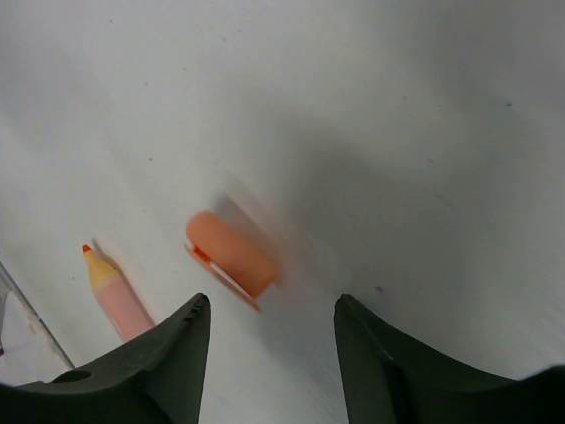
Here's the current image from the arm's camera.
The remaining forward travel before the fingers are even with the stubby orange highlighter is 4.2 centimetres.
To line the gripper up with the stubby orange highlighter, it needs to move 8.8 centimetres left.
